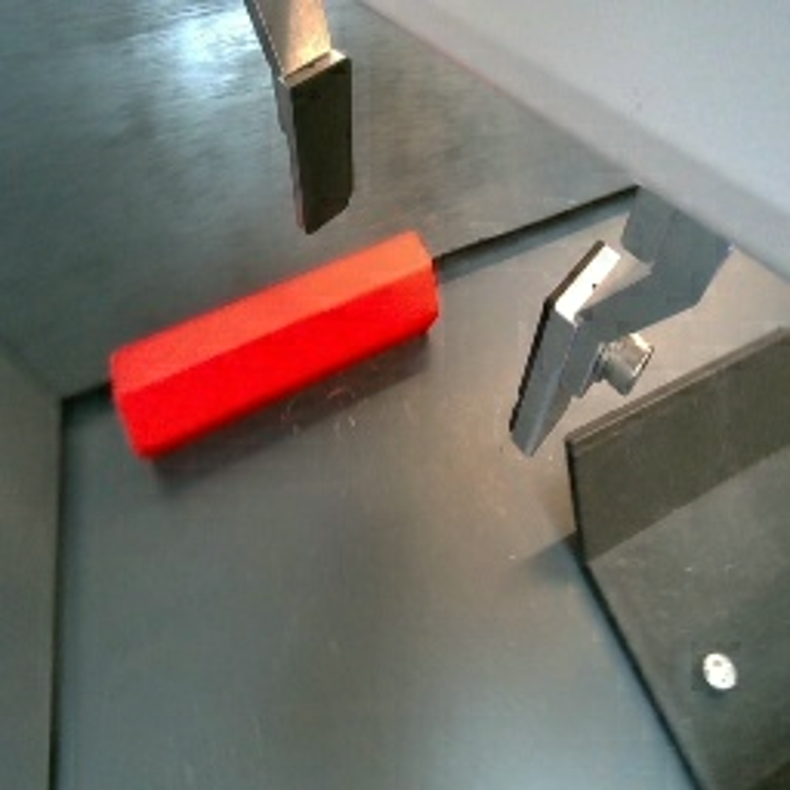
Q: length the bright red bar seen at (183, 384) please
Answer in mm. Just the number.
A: 148
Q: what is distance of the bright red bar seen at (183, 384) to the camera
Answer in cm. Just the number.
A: 20.9
